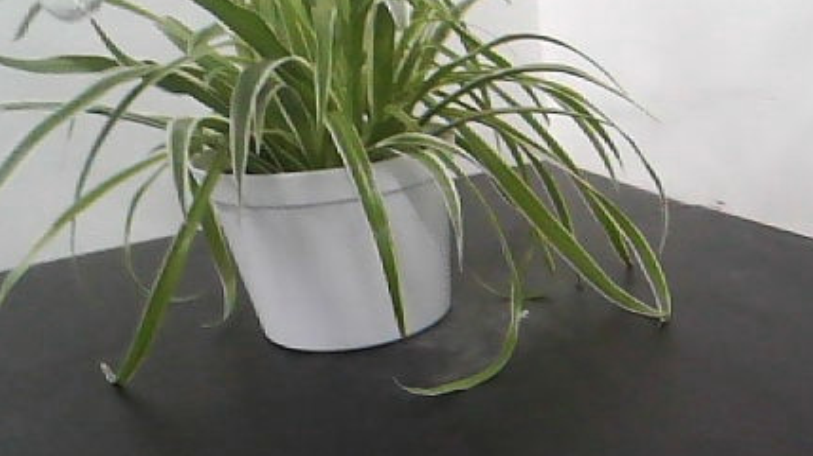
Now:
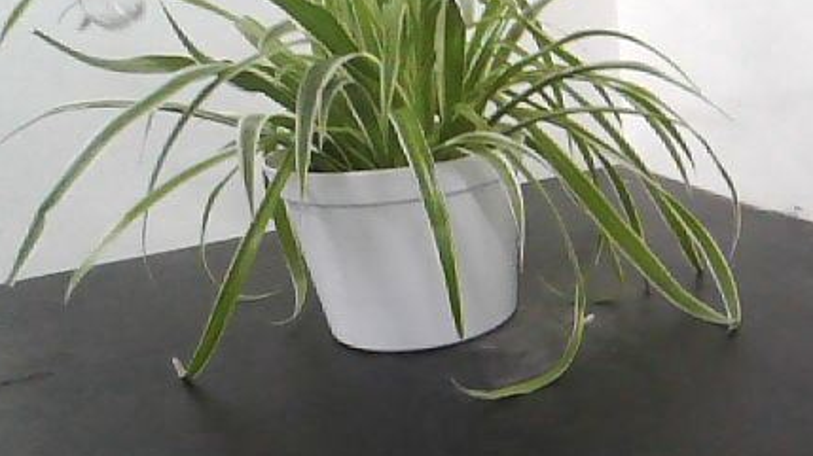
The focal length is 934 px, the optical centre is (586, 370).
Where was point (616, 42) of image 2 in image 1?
[542, 45]
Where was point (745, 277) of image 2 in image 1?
[674, 271]
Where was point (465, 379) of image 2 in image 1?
[404, 378]
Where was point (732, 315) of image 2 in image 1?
[663, 308]
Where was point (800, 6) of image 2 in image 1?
[719, 8]
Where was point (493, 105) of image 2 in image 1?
[423, 105]
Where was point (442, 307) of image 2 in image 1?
[381, 306]
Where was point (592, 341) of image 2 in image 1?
[527, 336]
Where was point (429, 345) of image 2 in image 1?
[366, 344]
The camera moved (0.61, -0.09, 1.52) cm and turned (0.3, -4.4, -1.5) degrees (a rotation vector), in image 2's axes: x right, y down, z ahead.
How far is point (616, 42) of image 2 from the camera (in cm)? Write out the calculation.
In image 1: (542, 45)
Lens distortion: small
With the camera's turn undone = (542, 45) rotated by (-0.3, 4.4, 1.5) degrees = (622, 50)
Shift in y = 50 - 42 = 8 px, too small to triangulate
Depth ≈ 108.9 cm
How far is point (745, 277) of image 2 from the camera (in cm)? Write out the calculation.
In image 1: (674, 271)
Lens distortion: small
With the camera's turn undone = (674, 271) rotated by (-0.3, 4.4, 1.5) degrees = (749, 278)
Shift in x = 749 - 745 = 4 px, too small to triangulate
Depth ≈ 73.4 cm
